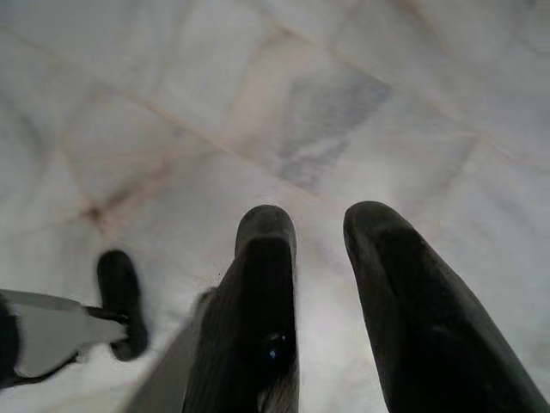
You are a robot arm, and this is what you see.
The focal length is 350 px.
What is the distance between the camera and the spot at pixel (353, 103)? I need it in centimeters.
65
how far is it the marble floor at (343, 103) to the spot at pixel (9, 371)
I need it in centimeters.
60
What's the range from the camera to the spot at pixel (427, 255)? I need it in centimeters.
7
